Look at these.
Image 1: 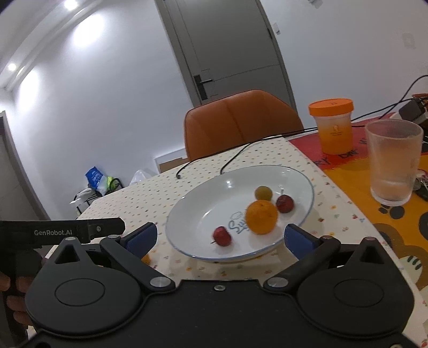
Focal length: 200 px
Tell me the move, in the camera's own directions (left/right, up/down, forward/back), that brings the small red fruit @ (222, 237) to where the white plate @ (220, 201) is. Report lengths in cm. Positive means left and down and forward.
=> (0.1, -3.3, 10.1)
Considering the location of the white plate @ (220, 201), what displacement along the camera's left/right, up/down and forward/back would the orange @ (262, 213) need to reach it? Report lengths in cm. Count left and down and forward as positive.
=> (4.9, -0.3, 10.4)
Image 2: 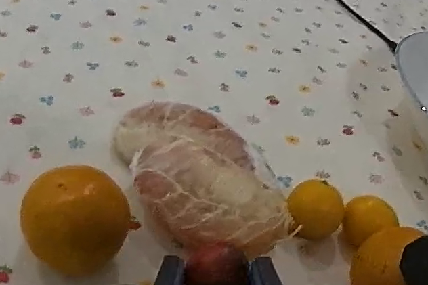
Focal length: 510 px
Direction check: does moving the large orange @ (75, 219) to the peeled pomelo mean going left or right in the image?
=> right
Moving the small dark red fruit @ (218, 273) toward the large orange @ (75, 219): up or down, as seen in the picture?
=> up
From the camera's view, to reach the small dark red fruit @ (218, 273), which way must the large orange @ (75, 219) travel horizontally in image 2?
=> right
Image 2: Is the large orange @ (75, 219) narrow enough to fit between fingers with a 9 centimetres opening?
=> yep
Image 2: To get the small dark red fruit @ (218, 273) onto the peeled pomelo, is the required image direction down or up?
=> up
